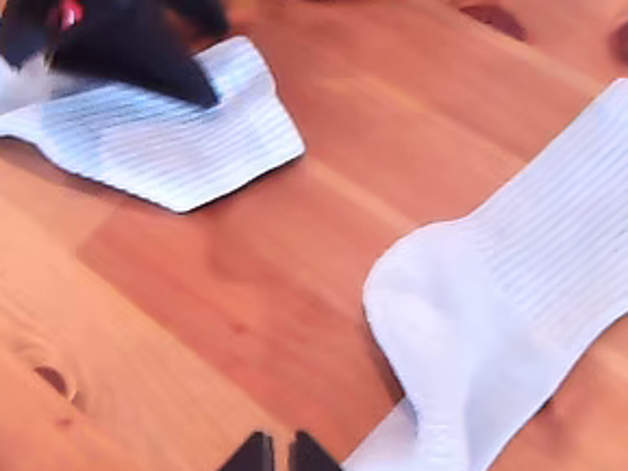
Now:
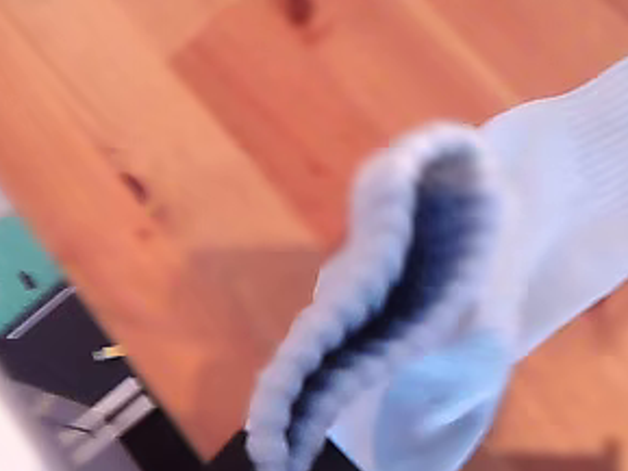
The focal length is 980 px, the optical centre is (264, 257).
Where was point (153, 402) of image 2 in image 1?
out of view
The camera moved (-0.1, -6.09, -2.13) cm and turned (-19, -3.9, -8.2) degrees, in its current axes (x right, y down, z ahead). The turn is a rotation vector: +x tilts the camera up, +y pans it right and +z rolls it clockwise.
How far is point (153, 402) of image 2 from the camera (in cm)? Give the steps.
Match in image 1: out of view, so can't triangulate
Estimated depth ~ 38.1 cm
